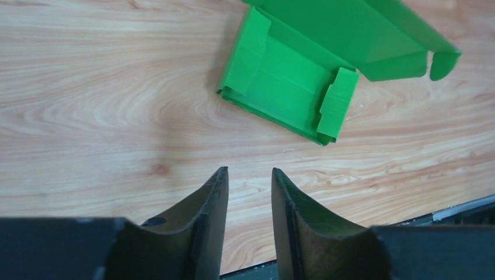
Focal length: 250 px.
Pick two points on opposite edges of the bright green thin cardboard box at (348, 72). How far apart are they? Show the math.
True size ≈ 16.8 cm
Endpoints: (225, 72), (449, 72)
Size in the image = 449 - 225 = 224 px
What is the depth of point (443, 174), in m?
0.37
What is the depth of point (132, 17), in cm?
20.8
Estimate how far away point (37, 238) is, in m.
0.03
